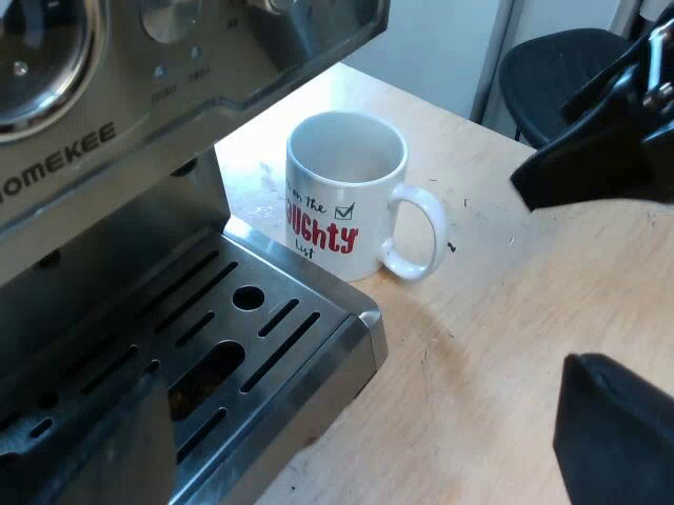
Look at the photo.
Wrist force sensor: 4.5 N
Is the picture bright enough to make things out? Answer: Yes, it's well lit
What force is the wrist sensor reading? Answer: The wrist force sensor reads 4.5 N.
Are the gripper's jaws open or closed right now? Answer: They look open
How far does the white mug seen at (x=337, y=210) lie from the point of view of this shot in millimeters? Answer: 405
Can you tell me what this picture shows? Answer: A white mug with printed lettering stands on a pale wooden table beside a silver espresso machine, with dark gripper parts at the right edge.
